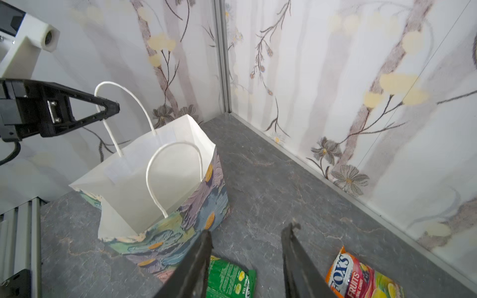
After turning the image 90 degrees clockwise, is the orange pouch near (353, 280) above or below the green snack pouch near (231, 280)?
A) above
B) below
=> B
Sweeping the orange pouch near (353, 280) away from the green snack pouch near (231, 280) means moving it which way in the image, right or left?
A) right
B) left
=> A
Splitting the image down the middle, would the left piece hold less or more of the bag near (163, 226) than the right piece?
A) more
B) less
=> A
